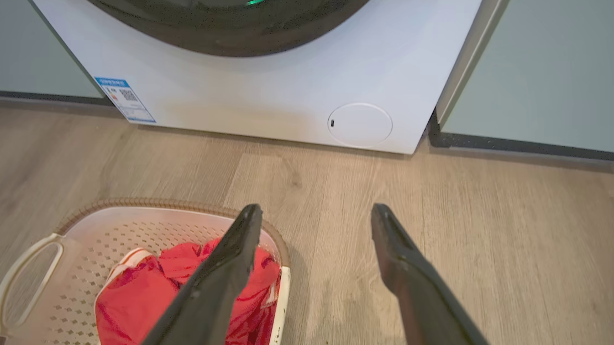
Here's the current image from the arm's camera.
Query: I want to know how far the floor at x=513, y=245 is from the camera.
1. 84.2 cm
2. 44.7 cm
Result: 2
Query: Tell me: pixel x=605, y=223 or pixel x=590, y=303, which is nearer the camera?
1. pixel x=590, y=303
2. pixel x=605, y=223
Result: 1
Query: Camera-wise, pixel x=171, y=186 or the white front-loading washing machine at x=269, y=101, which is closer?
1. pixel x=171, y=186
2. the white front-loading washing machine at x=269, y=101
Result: 2
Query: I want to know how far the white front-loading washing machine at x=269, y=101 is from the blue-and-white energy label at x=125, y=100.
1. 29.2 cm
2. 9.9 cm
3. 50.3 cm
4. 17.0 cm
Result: 1
